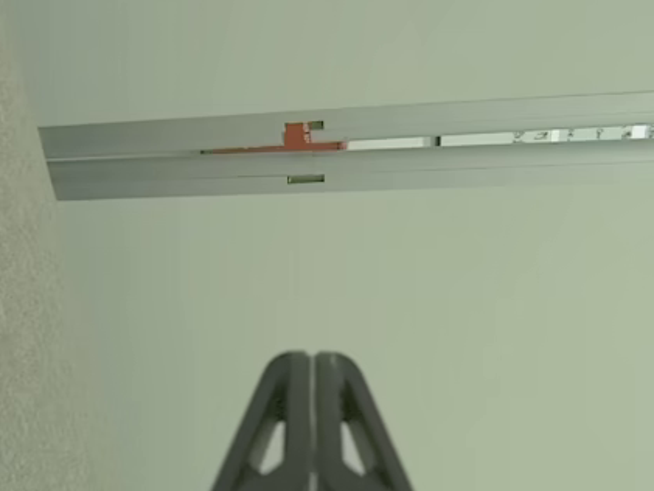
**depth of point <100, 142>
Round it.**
around 0.71 m

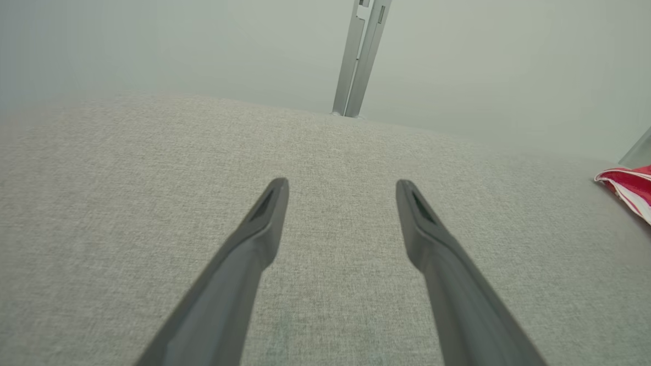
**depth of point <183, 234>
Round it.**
around 0.18 m

